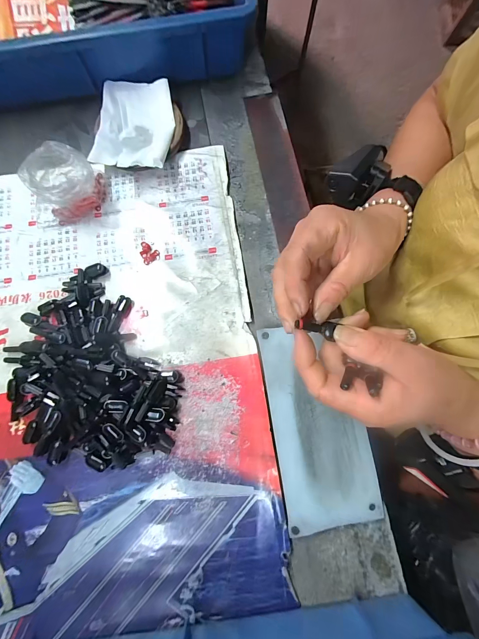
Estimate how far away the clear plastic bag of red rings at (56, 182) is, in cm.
32.5
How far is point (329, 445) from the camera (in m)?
0.281
